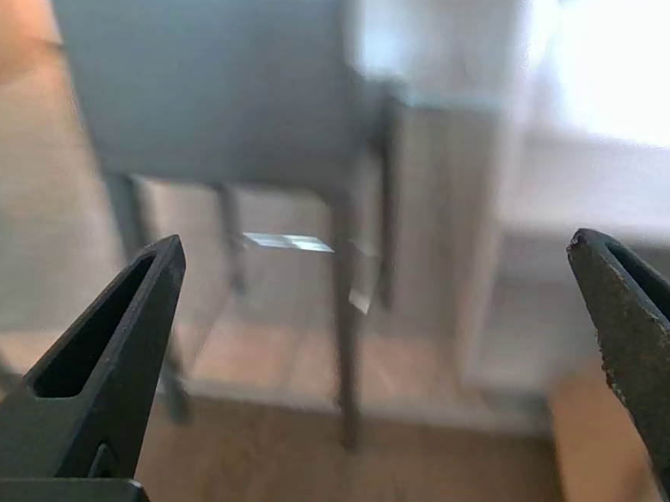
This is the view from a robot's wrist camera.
Which of point (0, 375) and the tucked stool at pixel (211, 85) is at the greater distance from the camera?

point (0, 375)

what is distance of point (246, 161) to the camera
I need it in centimeters. Number only.

64.1

closer one? point (621, 169) / point (41, 215)

point (621, 169)

Who's closer to the camera, point (68, 277) or point (595, 135)?

point (595, 135)

Is point (410, 300) more distant from the camera than 200 cm?

No.

